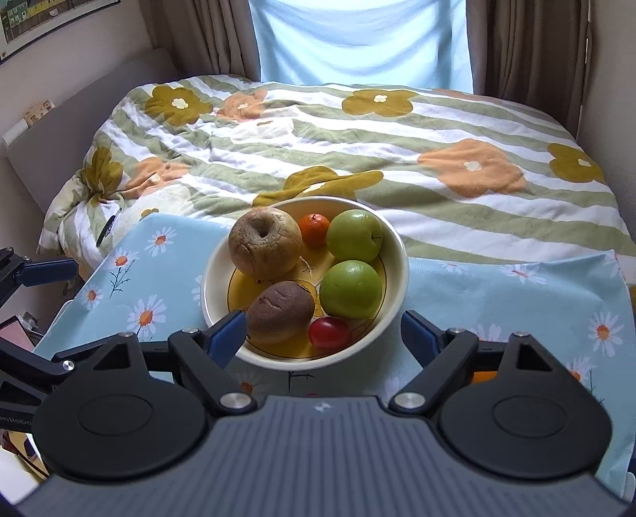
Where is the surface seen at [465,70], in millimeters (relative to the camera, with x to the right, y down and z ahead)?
(693, -834, 1119)

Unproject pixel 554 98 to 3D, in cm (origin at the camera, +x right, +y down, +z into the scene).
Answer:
(103.1, -64.3, 87.8)

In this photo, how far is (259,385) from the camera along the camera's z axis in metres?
0.236

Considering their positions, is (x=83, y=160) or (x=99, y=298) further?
(x=83, y=160)

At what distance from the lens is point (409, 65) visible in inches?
47.88

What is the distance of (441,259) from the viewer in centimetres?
51.3

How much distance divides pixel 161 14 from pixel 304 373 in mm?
1864

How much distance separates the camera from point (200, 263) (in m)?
0.346

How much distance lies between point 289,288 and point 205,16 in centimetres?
158.3

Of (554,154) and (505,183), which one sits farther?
(554,154)

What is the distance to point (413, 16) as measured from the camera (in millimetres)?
1027

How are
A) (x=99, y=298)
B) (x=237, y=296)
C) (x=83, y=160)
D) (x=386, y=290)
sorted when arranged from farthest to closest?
(x=83, y=160), (x=99, y=298), (x=237, y=296), (x=386, y=290)

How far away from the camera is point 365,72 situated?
4.299ft

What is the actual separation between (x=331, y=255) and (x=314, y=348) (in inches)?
4.18

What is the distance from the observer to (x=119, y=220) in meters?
0.743

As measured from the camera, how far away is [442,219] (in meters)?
0.573

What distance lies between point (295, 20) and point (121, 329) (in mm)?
1558

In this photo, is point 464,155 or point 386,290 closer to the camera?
point 386,290

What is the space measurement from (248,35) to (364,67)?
0.644 metres

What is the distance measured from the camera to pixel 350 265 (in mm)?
241

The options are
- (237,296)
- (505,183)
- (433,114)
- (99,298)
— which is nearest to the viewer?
(237,296)

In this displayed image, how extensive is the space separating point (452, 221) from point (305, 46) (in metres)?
1.284

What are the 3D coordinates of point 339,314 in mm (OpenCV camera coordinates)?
(15, 57, 236)
